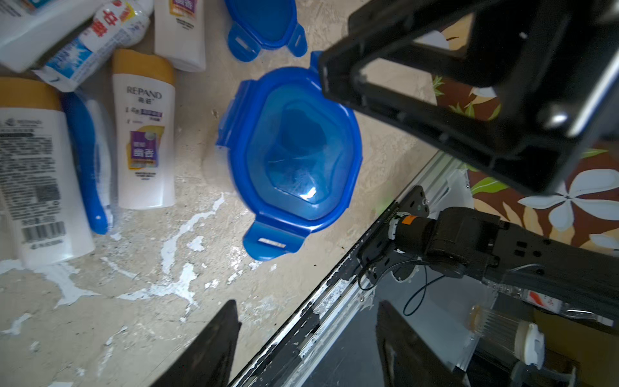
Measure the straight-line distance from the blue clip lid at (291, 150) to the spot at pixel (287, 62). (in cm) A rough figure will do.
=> 20 cm
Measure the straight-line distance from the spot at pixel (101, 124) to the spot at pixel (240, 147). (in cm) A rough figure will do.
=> 15 cm
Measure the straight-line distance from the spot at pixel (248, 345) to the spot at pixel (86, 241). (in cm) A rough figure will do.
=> 20 cm
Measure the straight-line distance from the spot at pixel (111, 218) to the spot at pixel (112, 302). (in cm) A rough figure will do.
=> 7 cm
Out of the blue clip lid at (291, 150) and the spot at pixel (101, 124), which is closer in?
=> the blue clip lid at (291, 150)
